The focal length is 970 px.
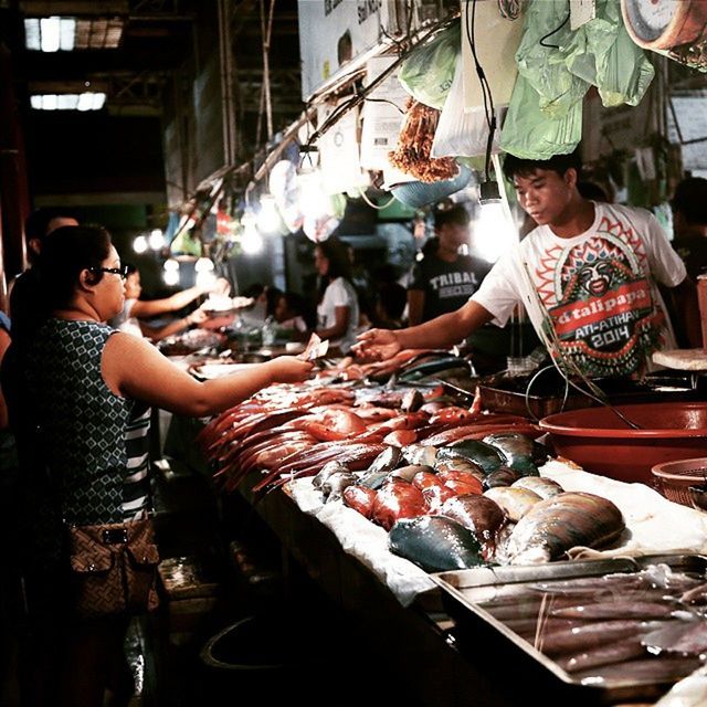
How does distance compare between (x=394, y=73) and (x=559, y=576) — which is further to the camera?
(x=394, y=73)

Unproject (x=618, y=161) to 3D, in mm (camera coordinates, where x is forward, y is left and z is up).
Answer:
(9227, -2506, 1815)

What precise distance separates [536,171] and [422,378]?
235 cm

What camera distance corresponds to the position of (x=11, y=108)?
12.0 meters

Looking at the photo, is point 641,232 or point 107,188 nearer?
point 641,232

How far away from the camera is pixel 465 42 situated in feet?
14.7

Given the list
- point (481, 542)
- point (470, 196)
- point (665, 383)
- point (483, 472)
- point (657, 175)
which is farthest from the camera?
point (470, 196)

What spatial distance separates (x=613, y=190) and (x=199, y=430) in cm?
469

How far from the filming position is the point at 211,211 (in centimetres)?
1561

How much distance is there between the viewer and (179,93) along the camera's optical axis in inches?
720

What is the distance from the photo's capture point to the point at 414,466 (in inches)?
152

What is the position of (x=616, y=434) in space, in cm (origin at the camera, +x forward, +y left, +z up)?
(361, -98, -30)

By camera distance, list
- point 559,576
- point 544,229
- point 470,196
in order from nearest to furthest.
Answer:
point 559,576 < point 544,229 < point 470,196

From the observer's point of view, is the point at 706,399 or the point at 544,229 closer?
the point at 706,399

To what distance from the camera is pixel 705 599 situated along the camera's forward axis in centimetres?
215

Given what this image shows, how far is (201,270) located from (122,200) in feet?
29.4

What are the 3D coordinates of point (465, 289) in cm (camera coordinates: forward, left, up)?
(934, -107, 61)

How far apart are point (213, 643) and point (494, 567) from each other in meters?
2.21

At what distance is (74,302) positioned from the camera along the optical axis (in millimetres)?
4160

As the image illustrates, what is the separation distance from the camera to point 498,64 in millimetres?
4434

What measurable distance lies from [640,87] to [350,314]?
328 inches

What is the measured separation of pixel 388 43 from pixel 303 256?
21.3m

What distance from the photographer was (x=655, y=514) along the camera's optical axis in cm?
308
